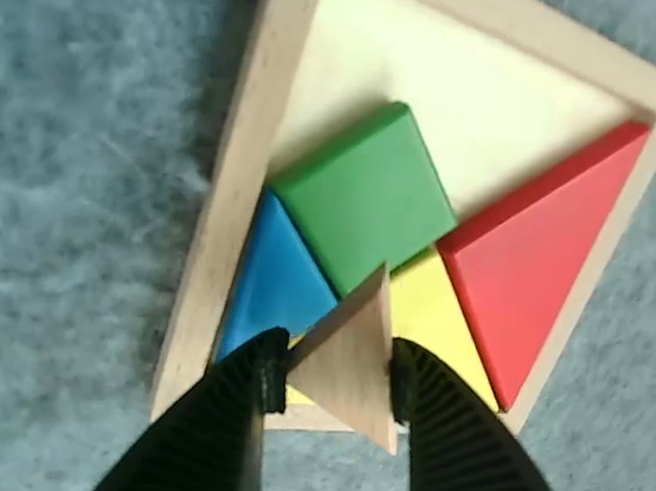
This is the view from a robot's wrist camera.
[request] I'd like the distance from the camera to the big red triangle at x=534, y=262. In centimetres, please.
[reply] about 15 centimetres
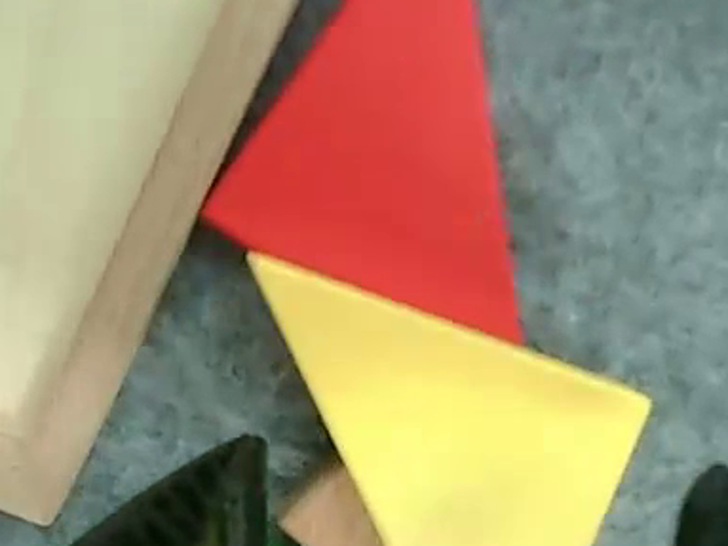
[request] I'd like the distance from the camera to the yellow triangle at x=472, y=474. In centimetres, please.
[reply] about 14 centimetres
